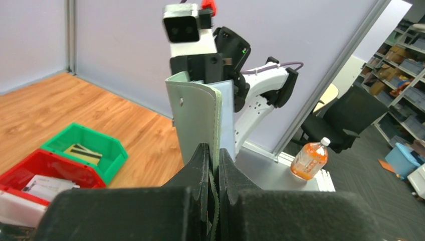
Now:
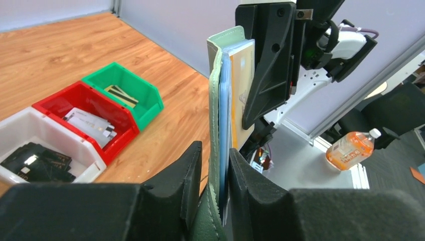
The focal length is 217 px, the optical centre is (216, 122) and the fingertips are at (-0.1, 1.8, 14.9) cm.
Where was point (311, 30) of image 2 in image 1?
[228, 76]
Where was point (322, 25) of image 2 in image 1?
[233, 74]
